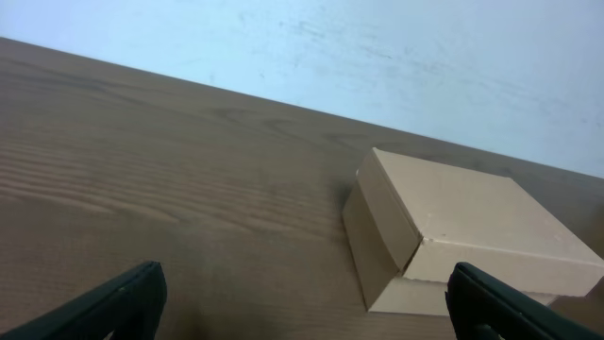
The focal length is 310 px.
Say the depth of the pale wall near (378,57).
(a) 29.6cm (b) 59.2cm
(b)
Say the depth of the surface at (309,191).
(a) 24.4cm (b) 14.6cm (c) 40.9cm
(c)
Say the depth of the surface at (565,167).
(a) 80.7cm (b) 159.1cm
(a)
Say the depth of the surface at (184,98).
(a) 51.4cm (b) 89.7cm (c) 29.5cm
(a)
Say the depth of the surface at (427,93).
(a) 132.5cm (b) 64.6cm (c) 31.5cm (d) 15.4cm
(b)
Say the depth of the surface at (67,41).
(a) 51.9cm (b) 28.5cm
(a)
